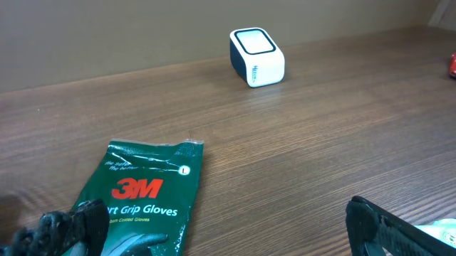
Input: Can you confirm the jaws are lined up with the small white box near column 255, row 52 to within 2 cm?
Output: No.
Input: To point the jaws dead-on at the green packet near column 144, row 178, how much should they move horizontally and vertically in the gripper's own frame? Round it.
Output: Left: 10 cm and down: 11 cm.
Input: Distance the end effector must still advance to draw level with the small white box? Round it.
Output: 42 cm.
